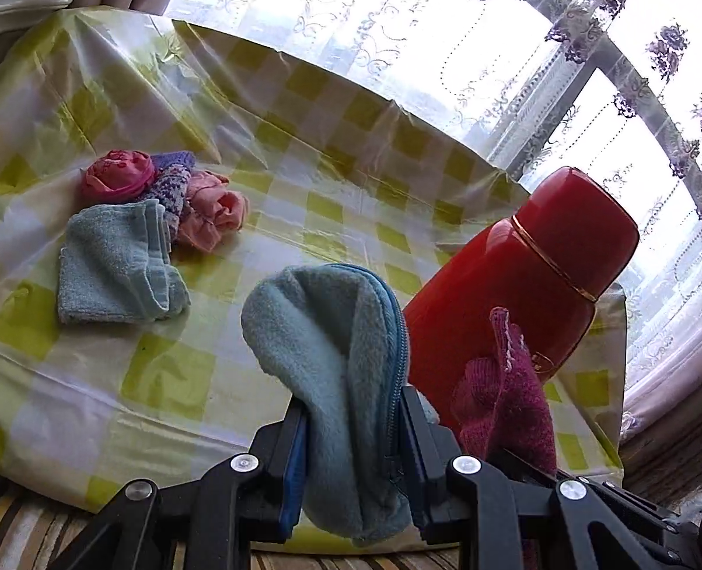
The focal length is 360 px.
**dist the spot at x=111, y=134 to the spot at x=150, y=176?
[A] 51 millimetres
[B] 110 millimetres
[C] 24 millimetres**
[B] 110 millimetres

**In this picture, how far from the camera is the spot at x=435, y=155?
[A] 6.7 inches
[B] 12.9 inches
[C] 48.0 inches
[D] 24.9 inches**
[D] 24.9 inches

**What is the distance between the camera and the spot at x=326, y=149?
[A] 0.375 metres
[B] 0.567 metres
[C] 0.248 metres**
[B] 0.567 metres

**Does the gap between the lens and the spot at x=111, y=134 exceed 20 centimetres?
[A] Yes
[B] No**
[A] Yes

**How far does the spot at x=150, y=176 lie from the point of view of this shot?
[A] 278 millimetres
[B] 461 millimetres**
[A] 278 millimetres

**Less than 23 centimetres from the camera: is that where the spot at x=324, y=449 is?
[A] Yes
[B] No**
[A] Yes

